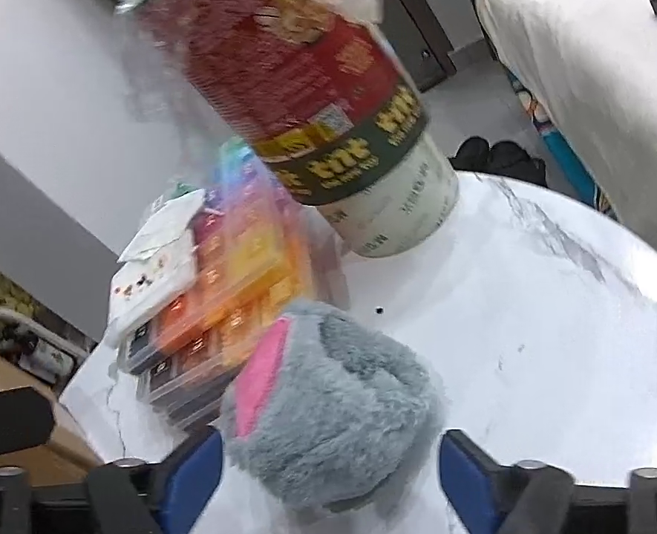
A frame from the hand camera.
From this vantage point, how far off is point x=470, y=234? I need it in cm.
Looks like 29.7cm.
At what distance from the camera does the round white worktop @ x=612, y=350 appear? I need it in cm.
I'd say 20.6cm.
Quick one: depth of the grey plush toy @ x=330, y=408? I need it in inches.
7.9in.
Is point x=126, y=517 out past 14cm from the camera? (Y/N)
N
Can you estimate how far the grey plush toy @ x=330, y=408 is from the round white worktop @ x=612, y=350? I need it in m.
approx 0.118m
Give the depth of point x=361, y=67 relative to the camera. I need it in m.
0.265m, roughly.
